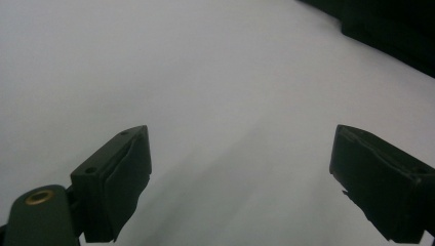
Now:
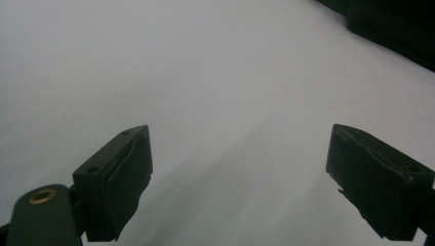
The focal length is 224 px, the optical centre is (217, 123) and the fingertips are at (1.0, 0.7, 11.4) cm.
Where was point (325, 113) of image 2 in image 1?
[324, 114]
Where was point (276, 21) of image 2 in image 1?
[271, 23]
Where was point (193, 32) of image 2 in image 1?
[187, 34]
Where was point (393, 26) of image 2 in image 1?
[389, 29]
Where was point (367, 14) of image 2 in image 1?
[362, 19]
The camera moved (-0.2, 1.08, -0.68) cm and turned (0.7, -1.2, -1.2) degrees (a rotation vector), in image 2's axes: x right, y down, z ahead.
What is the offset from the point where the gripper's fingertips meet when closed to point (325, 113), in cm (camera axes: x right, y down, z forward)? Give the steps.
In image 1: (324, 114)
Lens distortion: small
With the camera's turn undone = (324, 114) rotated by (-0.7, 1.2, 1.2) degrees = (330, 119)
Shift in y = 119 - 113 = 6 px, too small to triangulate
Estimated depth ≈ 17.1 cm
Right of the camera = (x - centre x) * depth / focal length = (325 - 217) * 17.1 / 224 = 8.2 cm
Down from the camera = (y - centre y) * depth / focal length = (113 - 123) * 17.1 / 224 = -0.8 cm
Offset = (right, down, depth) - fingertips = (8.2, -0.8, 17.1) - (1.0, 0.7, 11.4) = (7.2, -1.5, 5.7) cm
Would closing now pinch that exact spot? no
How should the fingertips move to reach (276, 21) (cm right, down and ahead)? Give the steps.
In image 1: (271, 23)
Lens distortion: small
With the camera's turn undone = (271, 23) rotated by (-0.7, 1.2, 1.2) degrees = (278, 27)
Shift in y = 27 - 21 = 6 px, too small to triangulate
Estimated depth ≈ 23.2 cm
Right of the camera = (x - centre x) * depth / focal length = (276 - 217) * 23.2 / 224 = 6.1 cm
Down from the camera = (y - centre y) * depth / focal length = (21 - 123) * 23.2 / 224 = -10.6 cm
Offset = (right, down, depth) - fingertips = (6.1, -10.6, 23.2) - (1.0, 0.7, 11.4) = (5.1, -11.3, 11.8) cm
Would closing now pinch that exact spot? no
